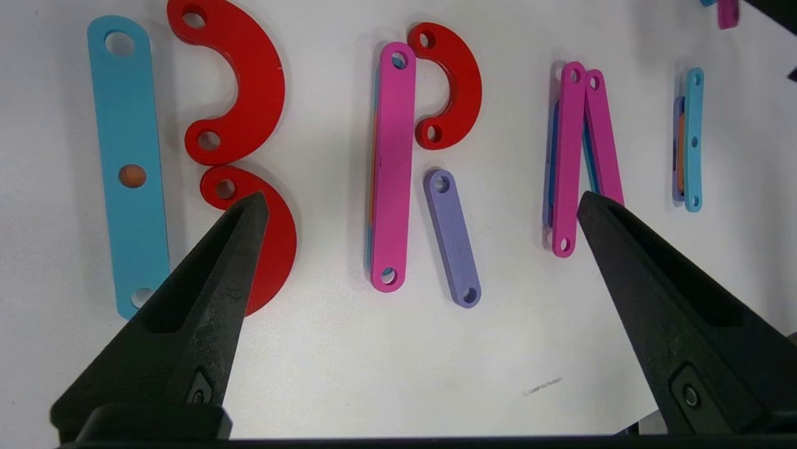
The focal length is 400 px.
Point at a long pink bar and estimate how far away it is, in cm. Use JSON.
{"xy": [571, 95], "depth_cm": 26.4}
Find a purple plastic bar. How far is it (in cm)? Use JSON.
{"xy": [438, 179], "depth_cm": 23.7}
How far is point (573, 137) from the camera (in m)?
0.270
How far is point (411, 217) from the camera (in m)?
0.232
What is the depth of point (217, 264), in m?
0.087
